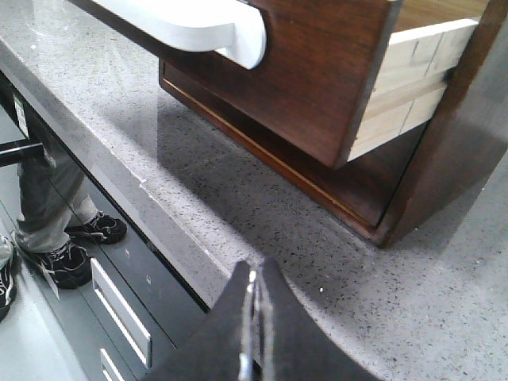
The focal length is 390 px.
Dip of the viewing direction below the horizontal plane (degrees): 37
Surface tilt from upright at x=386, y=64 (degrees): 1
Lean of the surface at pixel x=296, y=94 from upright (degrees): 5
